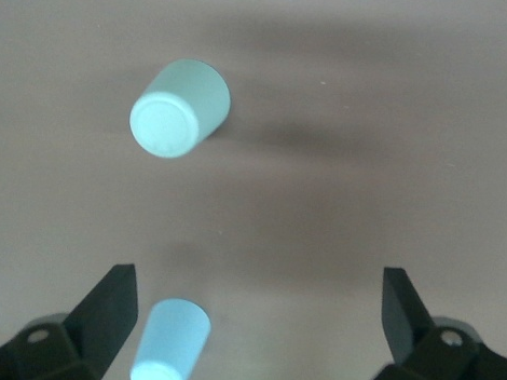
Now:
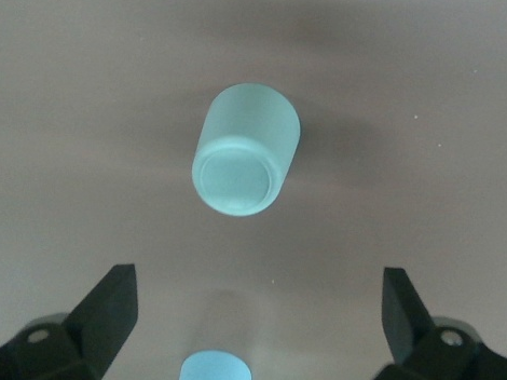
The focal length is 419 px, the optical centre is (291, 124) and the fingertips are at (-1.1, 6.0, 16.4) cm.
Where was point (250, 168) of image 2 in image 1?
[174, 117]
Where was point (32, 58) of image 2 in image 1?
[15, 44]
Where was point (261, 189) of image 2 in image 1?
[182, 134]
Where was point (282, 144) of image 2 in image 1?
[205, 103]
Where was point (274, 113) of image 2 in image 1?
[203, 81]
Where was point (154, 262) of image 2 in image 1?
[124, 222]
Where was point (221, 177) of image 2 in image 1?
[152, 125]
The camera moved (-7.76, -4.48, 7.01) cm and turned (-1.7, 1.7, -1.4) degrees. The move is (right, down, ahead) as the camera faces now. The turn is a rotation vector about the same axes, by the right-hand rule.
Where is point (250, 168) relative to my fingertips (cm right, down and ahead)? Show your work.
Match in image 1: (174, 117)
Lens distortion: small
With the camera's turn undone = (174, 117) rotated by (1.7, -1.7, 1.4) degrees = (161, 101)
Shift in x = 161 - 250 = -89 px
Pixels from centre = 161 - 291 = -130 px
Depth = (focal length × move right - pixels from centre × move ahead) / shift = (419 × (-7.76) - (-130) × 7.01) / (-89) = (-3251.44 - (-911.3)) / (-89) = -2340.14 / (-89) = 26.3 cm
Right of the camera = (x - centre x) × depth / focal length = (250 - 291) × 26.3 / 419 = -2.6 cm
Down from the camera = (y - centre y) × depth / focal length = (168 - 124) × 26.3 / 419 = 2.8 cm
From the fingertips = (right, down, depth) - fingertips = (-2.6, 2.8, 26.3) - (-1.1, 6.0, 16.4) = (-1.5, -3.2, 9.9) cm
Between the fingers? no
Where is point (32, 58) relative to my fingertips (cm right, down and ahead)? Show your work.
Match in image 1: (15, 44)
Lens distortion: small
With the camera's turn undone = (15, 44) rotated by (1.7, -1.7, 1.4) degrees = (-3, 22)
Shift in y = 22 - 58 = -36 px
Pixels from centre = 22 - 124 = -102 px
Depth = (focal length × move down - pixels from centre × move ahead) / shift = (419 × (-4.48) - (-102) × 7.01) / (-36) = (-1877.12 - (-715.02)) / (-36) = -1162.1 / (-36) = 32.3 cm
Right of the camera ≈ -20.2 cm
Down from the camera ≈ -5.1 cm
From the fingertips = (right, down, depth) - fingertips = (-20.2, -5.1, 32.3) - (-1.1, 6.0, 16.4) = (-19.1, -11.1, 15.9) cm
Between the fingers? no
